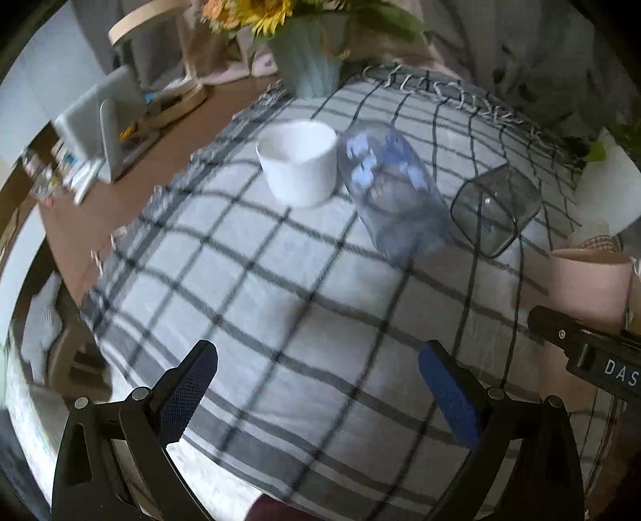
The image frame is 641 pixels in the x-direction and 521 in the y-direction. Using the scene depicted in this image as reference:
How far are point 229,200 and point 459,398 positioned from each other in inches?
10.00

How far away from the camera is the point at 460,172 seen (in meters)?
0.24

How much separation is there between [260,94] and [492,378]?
1.822 ft

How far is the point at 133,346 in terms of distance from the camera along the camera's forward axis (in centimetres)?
17.6

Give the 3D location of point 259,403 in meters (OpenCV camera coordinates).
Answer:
(-0.041, 0.093, 0.154)

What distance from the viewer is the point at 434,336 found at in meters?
0.17

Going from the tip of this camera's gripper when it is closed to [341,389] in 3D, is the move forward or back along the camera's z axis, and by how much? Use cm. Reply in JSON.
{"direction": "forward", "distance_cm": 2.5}

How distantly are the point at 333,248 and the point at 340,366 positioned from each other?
9.6cm

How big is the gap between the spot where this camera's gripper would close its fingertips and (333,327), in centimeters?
4.8

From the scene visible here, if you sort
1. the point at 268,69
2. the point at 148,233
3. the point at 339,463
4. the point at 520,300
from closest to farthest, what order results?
the point at 339,463
the point at 520,300
the point at 148,233
the point at 268,69

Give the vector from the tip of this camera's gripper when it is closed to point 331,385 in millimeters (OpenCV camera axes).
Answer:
(10, 43, 27)

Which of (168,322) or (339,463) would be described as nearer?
(339,463)

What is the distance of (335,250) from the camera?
0.675 ft

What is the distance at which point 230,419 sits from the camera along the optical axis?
0.487ft

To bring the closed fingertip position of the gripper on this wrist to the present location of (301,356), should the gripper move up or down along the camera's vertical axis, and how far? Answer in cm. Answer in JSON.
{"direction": "down", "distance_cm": 2.5}

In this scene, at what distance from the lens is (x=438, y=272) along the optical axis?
7.45 inches

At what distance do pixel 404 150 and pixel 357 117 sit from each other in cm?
19.7

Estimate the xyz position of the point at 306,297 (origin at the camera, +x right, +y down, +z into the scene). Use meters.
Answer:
(-0.008, 0.019, 0.188)

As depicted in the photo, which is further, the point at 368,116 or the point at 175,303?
the point at 368,116

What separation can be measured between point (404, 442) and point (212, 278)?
201 mm

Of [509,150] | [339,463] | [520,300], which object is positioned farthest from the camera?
[509,150]

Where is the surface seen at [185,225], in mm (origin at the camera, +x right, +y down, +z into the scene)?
(-140, -49, 232)

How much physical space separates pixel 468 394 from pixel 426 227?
0.11 m

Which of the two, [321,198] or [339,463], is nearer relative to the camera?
[339,463]

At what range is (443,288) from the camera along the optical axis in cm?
18.2

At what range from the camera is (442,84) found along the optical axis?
312 mm

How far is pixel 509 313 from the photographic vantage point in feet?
0.55
